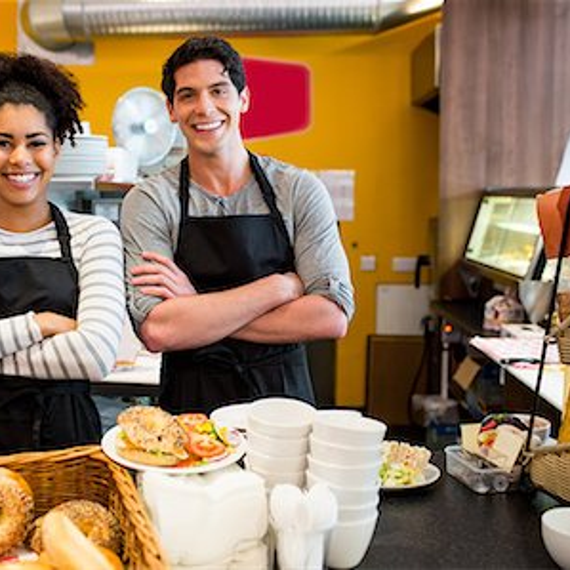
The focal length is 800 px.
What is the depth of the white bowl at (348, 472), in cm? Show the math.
Edges: (307, 469), (380, 477)
Actual size ≈ 10.0 cm
Apparent size = √((380 - 307)² + (477 - 469)²) = 73 px
Depth = focal length × actual size / apparent size = 800 × 10.0 / 73 = 109.6 cm
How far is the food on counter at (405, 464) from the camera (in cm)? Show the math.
Edges: (381, 464), (429, 464)
Actual size ≈ 8.9 cm
Apparent size = 429 - 381 = 48 px
Depth = focal length × actual size / apparent size = 800 × 8.9 / 48 = 148.3 cm
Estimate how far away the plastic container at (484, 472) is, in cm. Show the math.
Edges: (444, 452), (517, 478)
Actual size ≈ 14.2 cm
Apparent size = √((517 - 444)² + (478 - 452)²) = 77 px
Depth = focal length × actual size / apparent size = 800 × 14.2 / 77 = 147.5 cm
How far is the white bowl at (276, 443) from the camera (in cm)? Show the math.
Edges: (246, 441), (307, 448)
Actual size ≈ 8.8 cm
Apparent size = √((307 - 246)² + (448 - 441)²) = 61 px
Depth = focal length × actual size / apparent size = 800 × 8.8 / 61 = 115.4 cm
